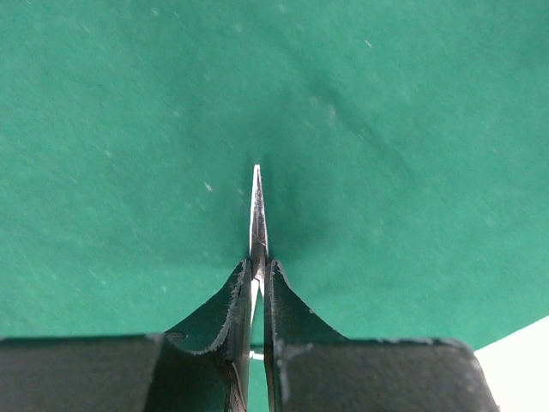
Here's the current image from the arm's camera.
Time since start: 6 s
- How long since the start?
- 6 seconds
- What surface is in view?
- A green, felt-like surface
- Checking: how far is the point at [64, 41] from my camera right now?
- 96 mm, roughly.
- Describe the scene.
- Dark gripper fingers at the bottom of the view meet around a thin, pointed silver metal piece. Below them is a green surface with small pale specks, and a white area shows at the lower right.
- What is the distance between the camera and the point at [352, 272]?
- It's 161 mm away.
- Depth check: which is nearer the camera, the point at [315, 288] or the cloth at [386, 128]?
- The cloth at [386, 128] is in front.
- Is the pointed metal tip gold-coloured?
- No, the pointed metal tip is silver.
